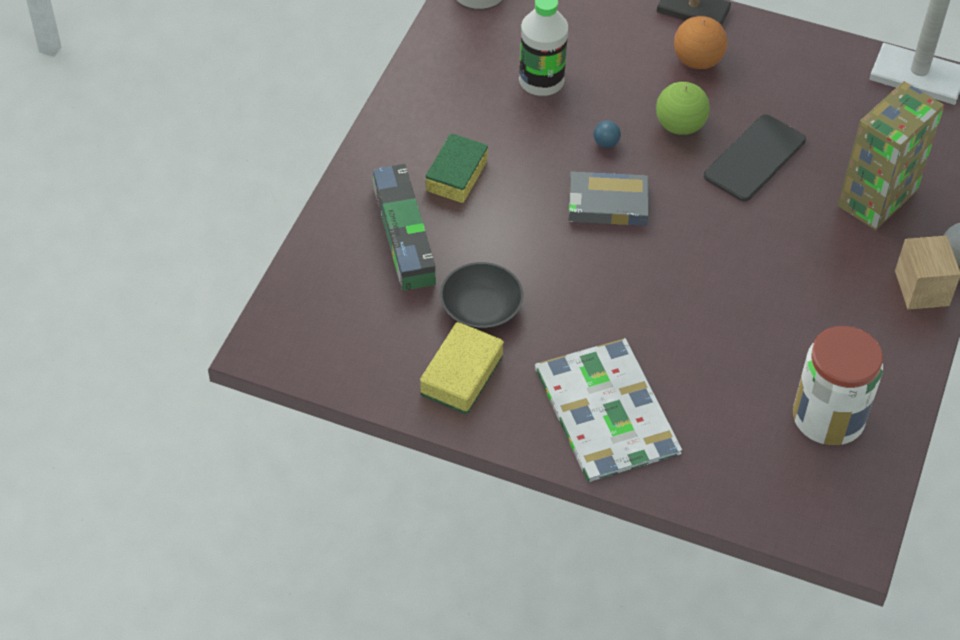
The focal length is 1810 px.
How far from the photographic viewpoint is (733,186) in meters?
2.437

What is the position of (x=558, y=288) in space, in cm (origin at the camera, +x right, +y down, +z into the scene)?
(10.1, -4.1, 233.7)

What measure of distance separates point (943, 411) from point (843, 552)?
1.257 m

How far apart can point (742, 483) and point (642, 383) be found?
0.179 metres

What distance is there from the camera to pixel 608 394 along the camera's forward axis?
2.225m

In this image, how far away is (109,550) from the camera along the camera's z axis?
10.115 ft

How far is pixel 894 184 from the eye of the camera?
2350 millimetres

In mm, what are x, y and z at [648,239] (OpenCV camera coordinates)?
(222, -106, 2389)

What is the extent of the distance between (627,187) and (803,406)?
419 millimetres

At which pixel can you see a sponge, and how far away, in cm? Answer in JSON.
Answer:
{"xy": [456, 167], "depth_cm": 241.8}

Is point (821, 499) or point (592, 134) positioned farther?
point (592, 134)

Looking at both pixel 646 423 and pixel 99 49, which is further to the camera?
pixel 99 49

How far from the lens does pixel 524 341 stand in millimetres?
2284

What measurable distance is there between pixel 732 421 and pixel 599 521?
952mm

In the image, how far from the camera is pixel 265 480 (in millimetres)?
3173

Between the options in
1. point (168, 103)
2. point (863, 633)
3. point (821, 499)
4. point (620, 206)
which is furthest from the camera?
point (168, 103)

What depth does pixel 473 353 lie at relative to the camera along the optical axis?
2229 mm

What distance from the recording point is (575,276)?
2.349 meters
